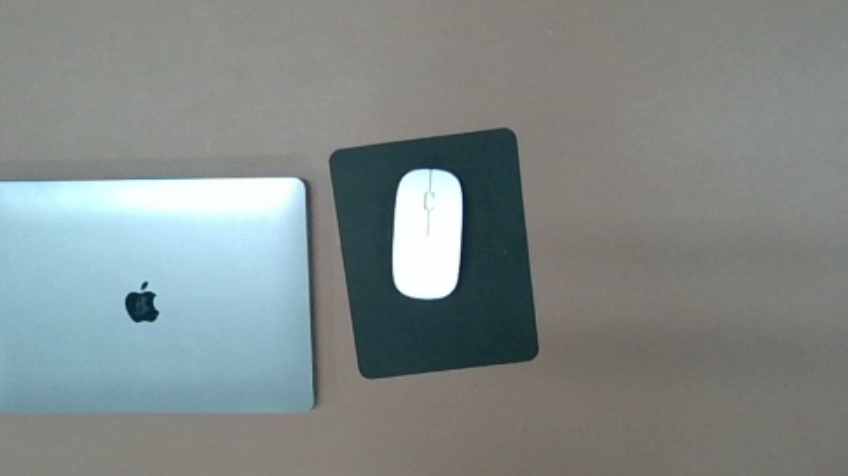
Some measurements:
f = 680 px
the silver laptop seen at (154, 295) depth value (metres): 0.595
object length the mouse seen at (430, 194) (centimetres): 11.3
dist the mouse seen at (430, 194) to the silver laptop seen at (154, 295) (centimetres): 25.9
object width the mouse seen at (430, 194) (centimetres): 5.8
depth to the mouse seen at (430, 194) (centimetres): 57.6
